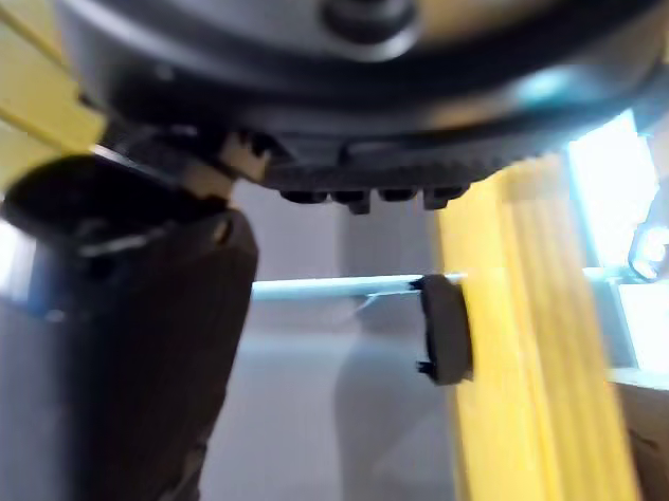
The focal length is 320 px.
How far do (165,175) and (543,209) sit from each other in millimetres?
191

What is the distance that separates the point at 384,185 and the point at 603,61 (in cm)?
4.3

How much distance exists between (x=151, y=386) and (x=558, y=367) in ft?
0.622

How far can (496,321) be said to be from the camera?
20.4 centimetres

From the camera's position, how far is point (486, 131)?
0.177ft

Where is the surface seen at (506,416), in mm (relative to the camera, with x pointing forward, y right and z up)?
(201, 110, -106)

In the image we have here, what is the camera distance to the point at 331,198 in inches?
3.74

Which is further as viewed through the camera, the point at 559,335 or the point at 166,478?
the point at 559,335

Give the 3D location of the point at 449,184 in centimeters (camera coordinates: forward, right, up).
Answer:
(7.4, 2.7, 1.5)

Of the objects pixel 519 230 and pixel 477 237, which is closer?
pixel 519 230

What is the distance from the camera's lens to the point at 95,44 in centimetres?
4.7

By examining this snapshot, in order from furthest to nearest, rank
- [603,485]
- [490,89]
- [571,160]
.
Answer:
[571,160] > [603,485] > [490,89]

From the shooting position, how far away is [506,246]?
17.8 centimetres

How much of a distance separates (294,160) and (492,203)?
0.519 feet

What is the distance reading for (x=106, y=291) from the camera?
46mm

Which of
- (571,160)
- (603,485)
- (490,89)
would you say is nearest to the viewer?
(490,89)

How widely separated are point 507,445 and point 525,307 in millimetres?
99

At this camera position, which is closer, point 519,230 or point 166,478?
point 166,478

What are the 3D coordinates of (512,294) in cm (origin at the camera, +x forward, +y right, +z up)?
(17.5, 9.8, -2.4)

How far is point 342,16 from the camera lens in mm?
42

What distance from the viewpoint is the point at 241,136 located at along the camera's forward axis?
58mm

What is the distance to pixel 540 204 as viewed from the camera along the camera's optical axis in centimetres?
17.9

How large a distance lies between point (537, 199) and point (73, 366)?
0.207 metres
